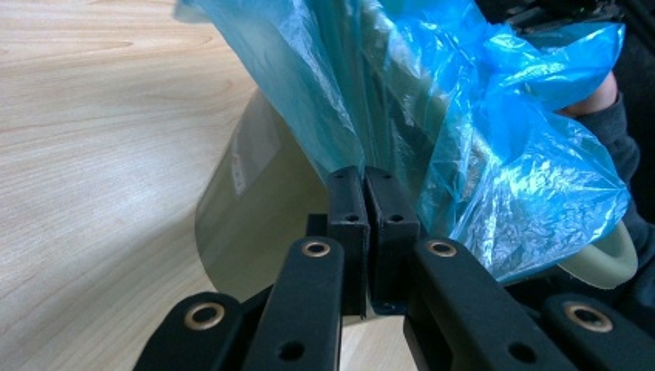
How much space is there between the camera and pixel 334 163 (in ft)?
0.408

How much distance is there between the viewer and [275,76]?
124 millimetres

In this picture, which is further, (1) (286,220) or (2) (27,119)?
(2) (27,119)

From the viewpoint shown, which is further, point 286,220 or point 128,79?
point 128,79

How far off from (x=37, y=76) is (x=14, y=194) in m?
0.095

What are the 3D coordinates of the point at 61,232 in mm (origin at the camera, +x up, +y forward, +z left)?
(-27, 193, 155)

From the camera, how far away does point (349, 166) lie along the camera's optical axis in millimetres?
120

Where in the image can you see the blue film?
[325, 99]

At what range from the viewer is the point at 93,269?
0.635ft

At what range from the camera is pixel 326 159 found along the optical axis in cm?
12.5

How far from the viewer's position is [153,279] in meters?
0.210

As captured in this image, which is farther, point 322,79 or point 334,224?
point 322,79

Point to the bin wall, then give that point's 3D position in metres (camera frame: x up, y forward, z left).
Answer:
(255, 224), at (-0.021, 0.184, 0.039)

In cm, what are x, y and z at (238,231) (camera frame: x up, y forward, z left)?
(-2.6, 19.5, 5.2)

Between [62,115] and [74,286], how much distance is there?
12.2 cm

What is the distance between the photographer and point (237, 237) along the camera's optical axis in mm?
197

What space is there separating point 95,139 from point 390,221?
0.240 m

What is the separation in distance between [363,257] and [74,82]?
0.899 feet

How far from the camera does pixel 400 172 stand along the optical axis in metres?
0.127
